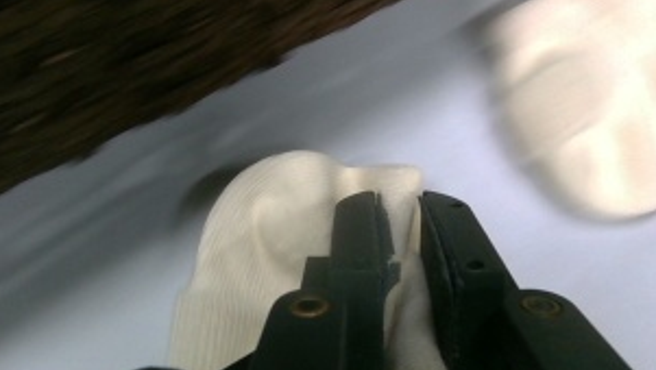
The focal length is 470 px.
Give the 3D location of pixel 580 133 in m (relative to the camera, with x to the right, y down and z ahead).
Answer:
(0.073, -0.015, 0.133)

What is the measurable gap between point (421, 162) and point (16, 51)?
0.09 metres

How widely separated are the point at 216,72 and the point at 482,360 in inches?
3.39

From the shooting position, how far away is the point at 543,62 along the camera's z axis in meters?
0.14

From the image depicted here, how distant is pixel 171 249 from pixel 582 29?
13.5 centimetres

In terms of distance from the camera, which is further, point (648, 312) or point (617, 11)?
point (617, 11)

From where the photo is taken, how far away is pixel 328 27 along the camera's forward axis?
0.418ft

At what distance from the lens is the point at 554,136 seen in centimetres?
13.2

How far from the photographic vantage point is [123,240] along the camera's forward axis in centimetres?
11.3

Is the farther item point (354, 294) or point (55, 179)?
point (55, 179)

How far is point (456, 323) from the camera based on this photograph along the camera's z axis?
72 mm

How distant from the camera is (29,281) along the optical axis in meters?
0.11

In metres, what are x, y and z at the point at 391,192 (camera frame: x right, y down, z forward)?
(0.014, 0.002, 0.100)

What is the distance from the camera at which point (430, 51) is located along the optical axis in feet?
0.46

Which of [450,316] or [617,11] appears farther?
[617,11]

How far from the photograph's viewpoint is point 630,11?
0.14 m

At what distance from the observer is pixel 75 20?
0.288 feet

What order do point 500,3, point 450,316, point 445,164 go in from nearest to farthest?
point 450,316, point 445,164, point 500,3

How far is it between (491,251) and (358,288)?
0.90 inches

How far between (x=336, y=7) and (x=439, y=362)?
0.296ft

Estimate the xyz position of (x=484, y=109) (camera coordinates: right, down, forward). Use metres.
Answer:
(0.045, -0.021, 0.133)

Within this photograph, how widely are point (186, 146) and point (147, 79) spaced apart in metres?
0.02

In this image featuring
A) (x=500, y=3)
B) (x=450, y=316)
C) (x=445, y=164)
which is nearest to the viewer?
(x=450, y=316)
